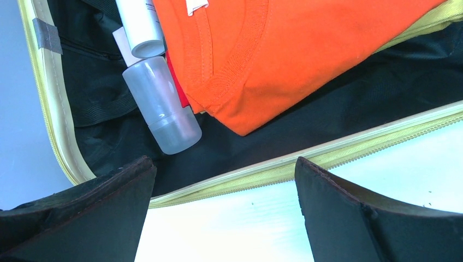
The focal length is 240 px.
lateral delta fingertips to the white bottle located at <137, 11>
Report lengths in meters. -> About 0.098 meters left, I think.
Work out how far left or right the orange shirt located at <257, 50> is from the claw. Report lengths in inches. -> Around 1.1 inches right.
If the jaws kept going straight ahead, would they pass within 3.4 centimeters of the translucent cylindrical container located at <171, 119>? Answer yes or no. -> No
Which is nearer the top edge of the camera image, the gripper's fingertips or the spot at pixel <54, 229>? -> The gripper's fingertips are nearer the top of the camera image than the spot at pixel <54, 229>.
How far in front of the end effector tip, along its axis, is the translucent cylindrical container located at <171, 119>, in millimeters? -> Something like 83 millimeters.
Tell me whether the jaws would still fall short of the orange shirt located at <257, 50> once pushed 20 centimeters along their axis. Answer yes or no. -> No
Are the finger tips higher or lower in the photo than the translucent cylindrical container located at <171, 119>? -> The finger tips are lower in the photo.
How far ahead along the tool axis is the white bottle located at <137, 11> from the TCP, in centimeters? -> 18.2 centimeters forward.
